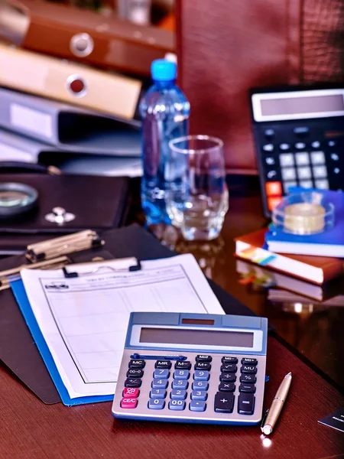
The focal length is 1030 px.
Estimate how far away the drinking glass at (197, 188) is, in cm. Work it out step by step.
Edges: (197, 135), (197, 240)
Actual span parallel to the image plane ≈ 13.0 cm
Span in pixels = 240 − 135 = 105 px
Distance from the camera = focal length × actual span / span in pixels = 1030 × 13.0 / 105 = 127.5 cm
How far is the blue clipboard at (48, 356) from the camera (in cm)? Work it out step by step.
Edges: (10, 282), (105, 402)
Actual span parallel to the image plane ≈ 14.8 cm
Span in pixels = √((105 − 10)² + (402 − 282)²) = 153 px
Distance from the camera = focal length × actual span / span in pixels = 1030 × 14.8 / 153 = 99.6 cm
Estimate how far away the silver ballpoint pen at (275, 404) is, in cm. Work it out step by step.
Edges: (291, 372), (264, 435)
Actual span parallel to the image plane ≈ 6.1 cm
Span in pixels = √((291 − 264)² + (435 − 372)²) = 69 px
Distance from the camera = focal length × actual span / span in pixels = 1030 × 6.1 / 69 = 91.1 cm
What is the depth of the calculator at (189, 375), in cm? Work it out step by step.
Edges: (118, 370), (266, 370)
Actual span parallel to the image plane ≈ 13.4 cm
Span in pixels = 266 − 118 = 148 px
Distance from the camera = focal length × actual span / span in pixels = 1030 × 13.4 / 148 = 93.3 cm
